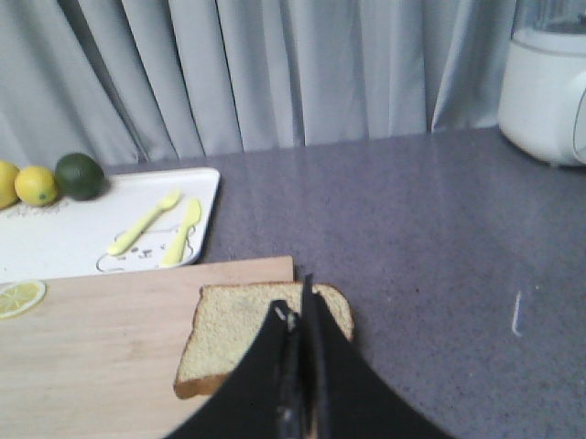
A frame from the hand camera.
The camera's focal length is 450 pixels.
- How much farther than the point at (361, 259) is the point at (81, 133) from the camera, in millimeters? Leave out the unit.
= 300
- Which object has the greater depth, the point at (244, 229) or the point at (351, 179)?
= point at (351, 179)
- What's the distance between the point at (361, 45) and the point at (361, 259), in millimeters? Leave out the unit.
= 402
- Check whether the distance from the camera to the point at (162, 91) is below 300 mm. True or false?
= False
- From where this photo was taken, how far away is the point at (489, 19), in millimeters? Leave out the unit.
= 718
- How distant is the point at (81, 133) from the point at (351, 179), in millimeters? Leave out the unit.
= 491
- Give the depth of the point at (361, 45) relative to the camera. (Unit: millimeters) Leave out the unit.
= 743
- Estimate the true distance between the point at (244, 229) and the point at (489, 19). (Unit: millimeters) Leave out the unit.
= 512
